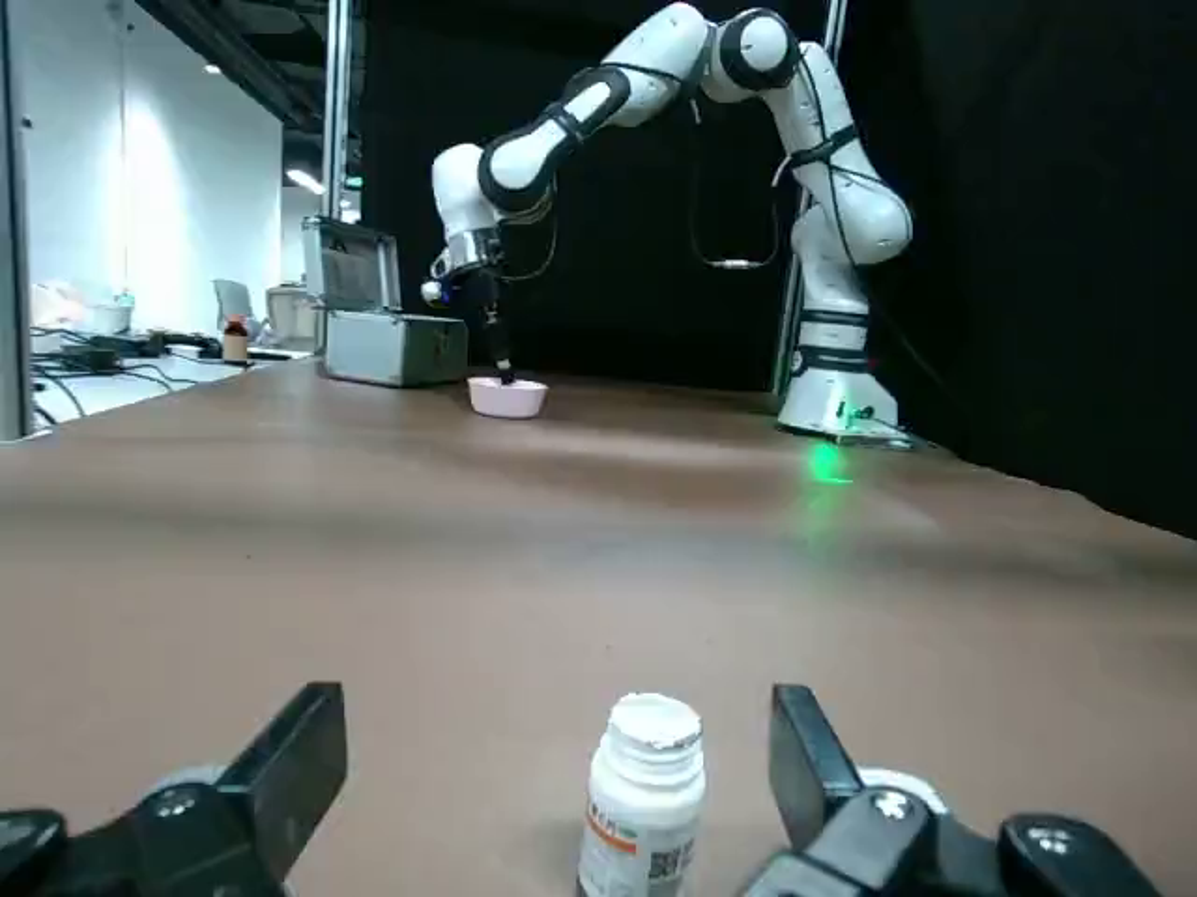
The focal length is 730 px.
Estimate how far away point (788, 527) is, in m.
0.637
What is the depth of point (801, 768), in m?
0.115
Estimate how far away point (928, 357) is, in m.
1.247
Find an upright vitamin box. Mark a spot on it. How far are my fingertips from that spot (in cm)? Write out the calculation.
Where the fingertips would meet: pixel (563, 694), depth ≈ 15.6 cm
Upright vitamin box: pixel (644, 797), depth ≈ 19.8 cm
Forward = object depth - fingertip depth = 19.8 - 15.6 = 4.2 cm
Right of the fingertips ≈ 2.0 cm
Down from the fingertips ≈ 4.2 cm
Straight-line distance = √(forward² + right² + down²) = √(4.2² + 2.0² + 4.2²) = 6.3 cm
